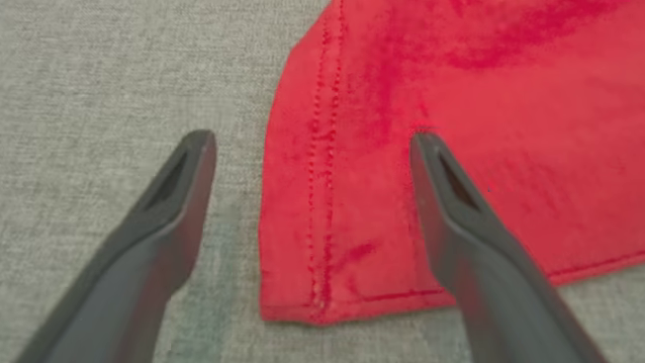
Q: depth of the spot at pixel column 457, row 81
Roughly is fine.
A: Approximately 6 in.
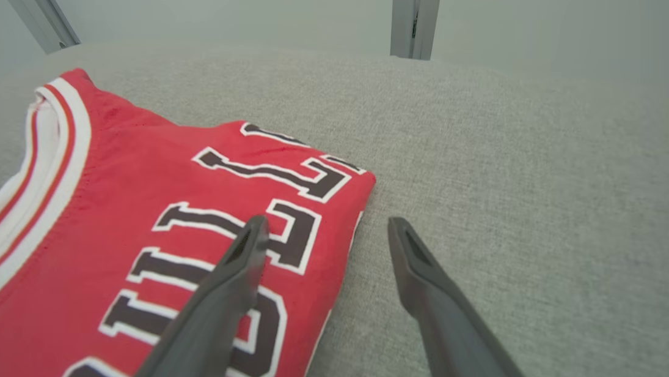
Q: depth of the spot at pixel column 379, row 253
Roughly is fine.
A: Approximately 6 in.
